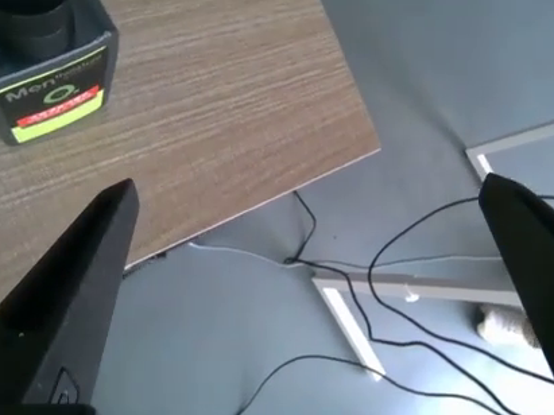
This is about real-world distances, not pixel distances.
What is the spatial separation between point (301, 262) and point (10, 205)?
0.879 m

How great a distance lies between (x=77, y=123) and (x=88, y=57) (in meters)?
0.090

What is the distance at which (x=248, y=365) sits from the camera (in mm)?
1008

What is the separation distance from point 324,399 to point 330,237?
1.323 ft

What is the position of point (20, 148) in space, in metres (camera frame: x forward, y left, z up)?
(0.254, 0.148, 0.034)

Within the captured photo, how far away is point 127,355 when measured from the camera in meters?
0.897

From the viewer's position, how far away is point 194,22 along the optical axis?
0.308 metres

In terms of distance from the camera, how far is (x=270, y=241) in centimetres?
105.2

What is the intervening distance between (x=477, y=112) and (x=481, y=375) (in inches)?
32.76

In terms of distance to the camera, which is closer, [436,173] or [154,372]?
[154,372]

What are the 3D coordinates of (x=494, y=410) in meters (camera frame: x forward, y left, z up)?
(1.332, -0.659, -0.617)

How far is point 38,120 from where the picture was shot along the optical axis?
8.84 inches

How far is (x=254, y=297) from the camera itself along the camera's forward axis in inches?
40.68

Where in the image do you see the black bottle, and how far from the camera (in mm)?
[19, 47], 160 mm

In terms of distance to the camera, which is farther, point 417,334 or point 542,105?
point 542,105

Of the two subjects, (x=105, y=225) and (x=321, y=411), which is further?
(x=321, y=411)

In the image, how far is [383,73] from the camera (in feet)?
4.350

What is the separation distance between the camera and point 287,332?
41.72 inches
